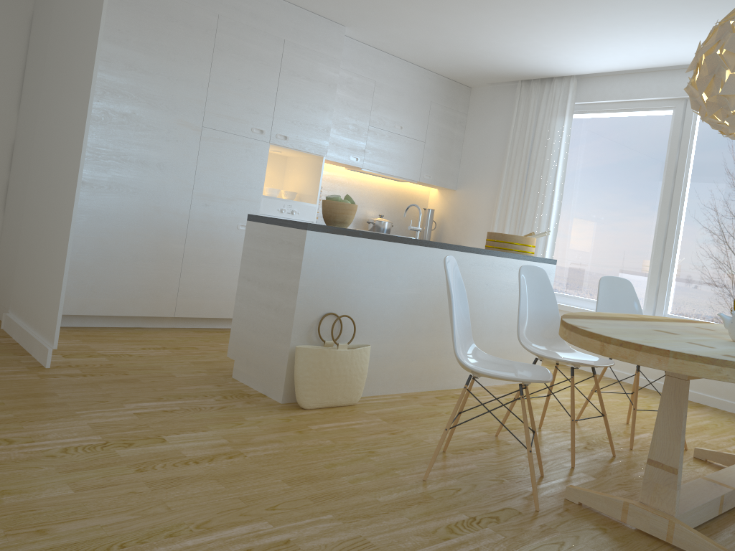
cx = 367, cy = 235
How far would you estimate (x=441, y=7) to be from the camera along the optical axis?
188 inches

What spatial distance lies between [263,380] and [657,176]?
12.9 feet

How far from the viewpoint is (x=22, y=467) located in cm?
212

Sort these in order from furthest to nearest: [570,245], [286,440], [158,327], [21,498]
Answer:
[570,245]
[158,327]
[286,440]
[21,498]

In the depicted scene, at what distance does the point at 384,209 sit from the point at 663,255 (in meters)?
2.81

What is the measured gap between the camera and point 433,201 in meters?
7.30

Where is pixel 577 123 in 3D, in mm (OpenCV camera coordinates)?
(2030, -1080, 6143)

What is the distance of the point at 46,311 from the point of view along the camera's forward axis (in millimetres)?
3473

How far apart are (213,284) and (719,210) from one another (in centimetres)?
409

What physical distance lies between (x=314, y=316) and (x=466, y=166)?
404cm

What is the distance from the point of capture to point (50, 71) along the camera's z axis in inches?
154

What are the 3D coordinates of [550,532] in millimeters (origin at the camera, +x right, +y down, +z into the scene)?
(642, 1042, 2225)

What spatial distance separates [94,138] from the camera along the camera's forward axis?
427cm

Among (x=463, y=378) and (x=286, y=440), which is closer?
(x=286, y=440)

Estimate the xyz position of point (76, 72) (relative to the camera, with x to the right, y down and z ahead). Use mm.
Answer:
(-1616, -903, 3528)

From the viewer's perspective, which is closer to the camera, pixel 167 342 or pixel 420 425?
pixel 420 425

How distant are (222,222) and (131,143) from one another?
918 mm

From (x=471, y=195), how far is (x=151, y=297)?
3.63 metres

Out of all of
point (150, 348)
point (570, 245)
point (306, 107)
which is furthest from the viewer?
point (570, 245)

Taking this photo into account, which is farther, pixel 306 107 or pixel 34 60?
pixel 306 107

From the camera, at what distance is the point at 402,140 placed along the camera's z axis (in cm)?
644

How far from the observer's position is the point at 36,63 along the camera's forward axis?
426 cm

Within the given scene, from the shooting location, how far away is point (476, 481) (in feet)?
8.57
